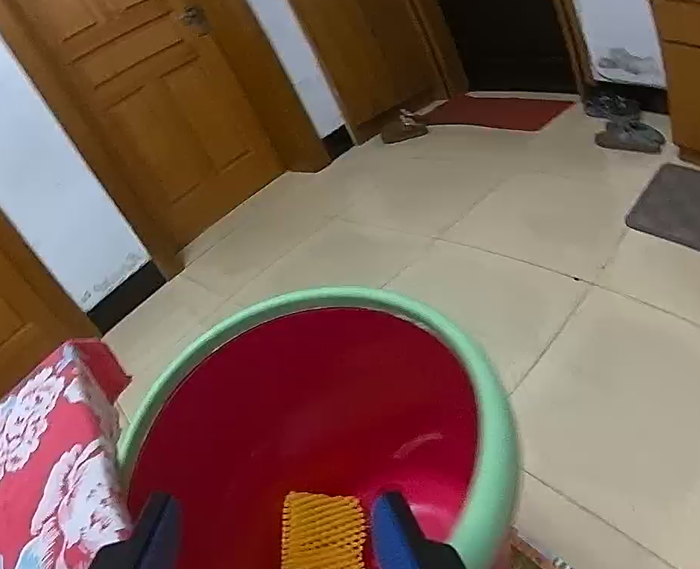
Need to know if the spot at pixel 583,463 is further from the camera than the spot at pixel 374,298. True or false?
True
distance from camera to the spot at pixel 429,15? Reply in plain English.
The spot at pixel 429,15 sits 2.3m from the camera.
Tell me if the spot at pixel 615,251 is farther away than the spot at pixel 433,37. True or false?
False
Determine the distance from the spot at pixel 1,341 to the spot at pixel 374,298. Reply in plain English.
In the real scene, the spot at pixel 1,341 and the spot at pixel 374,298 are separated by 2.0m, point to point.
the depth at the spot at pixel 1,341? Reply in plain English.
The spot at pixel 1,341 is at a depth of 1.6m.
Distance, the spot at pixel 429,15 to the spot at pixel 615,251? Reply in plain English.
Measured in 3D, the distance from the spot at pixel 429,15 to the spot at pixel 615,251 is 1.9m.
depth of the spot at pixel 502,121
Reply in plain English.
Measured from the camera, the spot at pixel 502,121 is 2.0m away.
